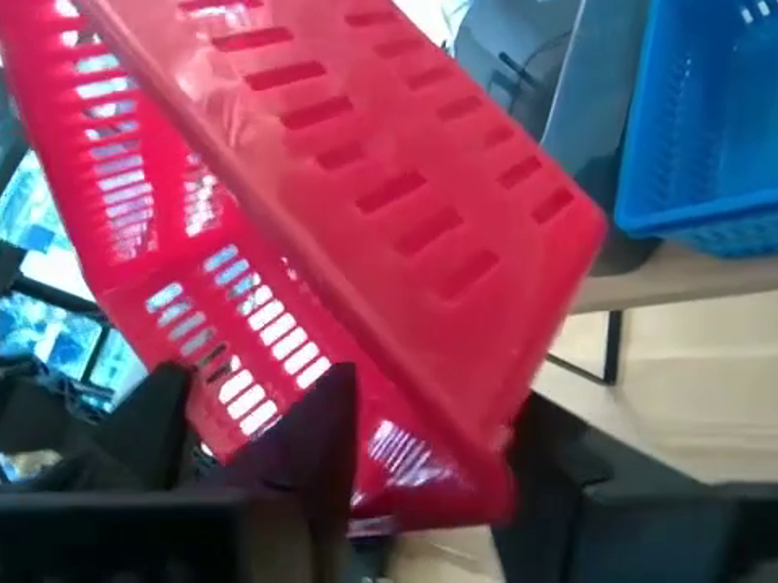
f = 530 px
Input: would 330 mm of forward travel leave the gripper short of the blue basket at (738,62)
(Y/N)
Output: N
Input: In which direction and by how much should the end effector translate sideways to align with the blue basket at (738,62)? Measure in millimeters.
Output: Roughly 180 mm right for the blue basket at (738,62).
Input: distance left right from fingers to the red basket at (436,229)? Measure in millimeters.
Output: 2 mm right or so.
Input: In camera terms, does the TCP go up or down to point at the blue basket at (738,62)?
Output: Go up to aim at the blue basket at (738,62).
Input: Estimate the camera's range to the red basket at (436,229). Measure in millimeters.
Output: It's roughly 91 mm from the lens.
